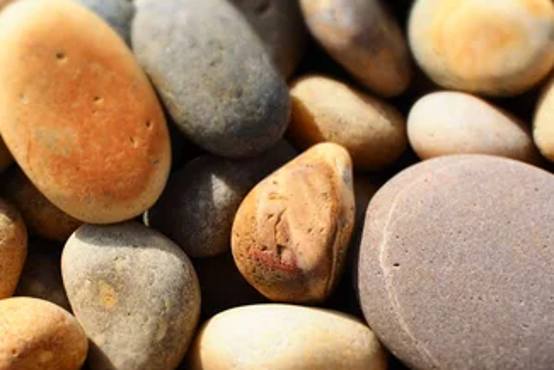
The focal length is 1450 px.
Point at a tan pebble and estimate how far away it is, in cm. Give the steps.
Position in the image: (75, 111)
Edges: (14, 2), (137, 215)
Span in the image = √((137 - 14)² + (215 - 2)²) = 246 px
Physical span ≈ 4.9 cm
Distance from the camera = focal length × physical span / span in the image = 1450 × 4.9 / 246 = 28.9 cm
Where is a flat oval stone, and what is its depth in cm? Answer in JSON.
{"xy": [505, 282], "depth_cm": 28.0}
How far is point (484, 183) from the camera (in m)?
0.288
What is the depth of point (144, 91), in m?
0.295
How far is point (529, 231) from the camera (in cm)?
28.3
